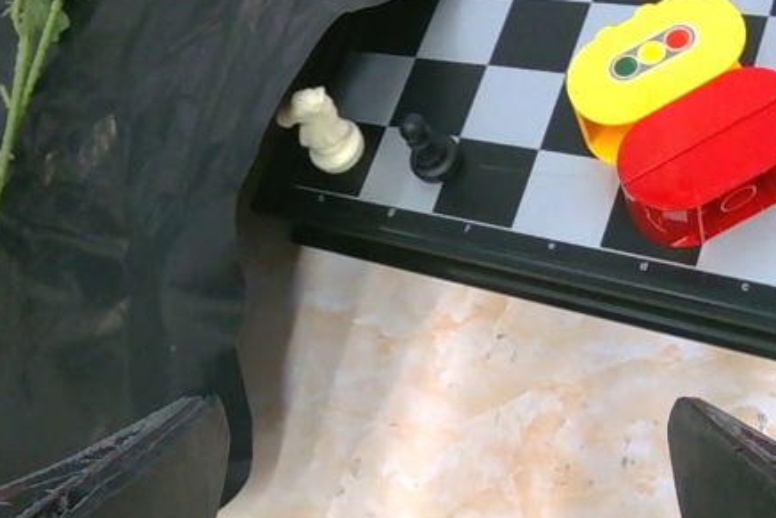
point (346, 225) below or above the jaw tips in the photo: above
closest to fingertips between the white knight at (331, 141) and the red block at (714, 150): the red block
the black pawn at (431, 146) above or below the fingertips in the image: above
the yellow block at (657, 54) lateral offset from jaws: right: 73 millimeters
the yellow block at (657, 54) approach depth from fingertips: 159 millimeters
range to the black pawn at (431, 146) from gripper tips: 184 millimeters
